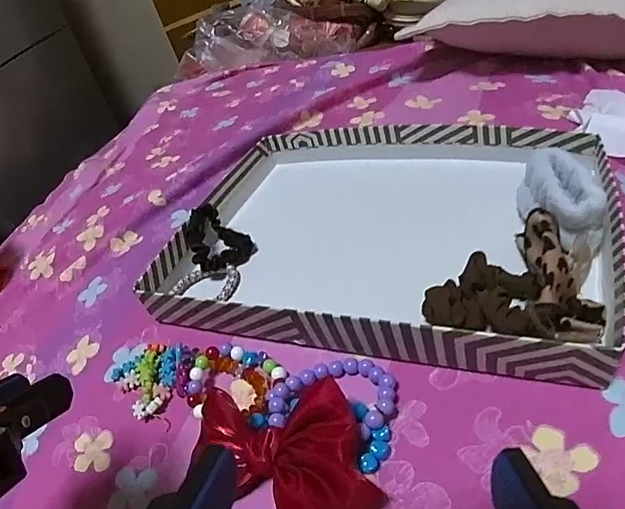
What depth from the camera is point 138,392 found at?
298 mm

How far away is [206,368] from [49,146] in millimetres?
1328

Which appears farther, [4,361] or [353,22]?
[353,22]

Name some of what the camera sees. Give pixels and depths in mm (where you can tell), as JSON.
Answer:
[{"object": "red bow", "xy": [307, 465], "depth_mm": 194}, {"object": "leopard bow", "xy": [548, 246], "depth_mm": 174}, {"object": "brown scrunchie", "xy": [481, 297], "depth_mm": 245}, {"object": "purple bead bracelet", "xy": [337, 369]}, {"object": "striped tray", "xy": [380, 339], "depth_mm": 239}, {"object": "pale blue scrunchie", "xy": [562, 187], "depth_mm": 260}]

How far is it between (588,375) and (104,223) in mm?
525

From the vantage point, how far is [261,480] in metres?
0.216

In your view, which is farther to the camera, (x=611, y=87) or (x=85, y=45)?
(x=85, y=45)

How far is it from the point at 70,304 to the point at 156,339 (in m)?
0.161

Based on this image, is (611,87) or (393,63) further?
(393,63)

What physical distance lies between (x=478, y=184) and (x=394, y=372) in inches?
7.58

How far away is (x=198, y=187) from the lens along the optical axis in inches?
20.22

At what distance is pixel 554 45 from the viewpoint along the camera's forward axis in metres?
0.494

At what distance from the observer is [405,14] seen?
85.7cm

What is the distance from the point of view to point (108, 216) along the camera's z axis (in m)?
0.559

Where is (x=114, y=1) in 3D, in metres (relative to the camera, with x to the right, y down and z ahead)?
(-0.784, -1.015, 1.425)

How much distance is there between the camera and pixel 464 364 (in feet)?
0.738

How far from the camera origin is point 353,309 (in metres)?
0.290

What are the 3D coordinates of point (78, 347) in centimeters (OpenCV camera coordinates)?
(-21.7, 7.5, 36.5)
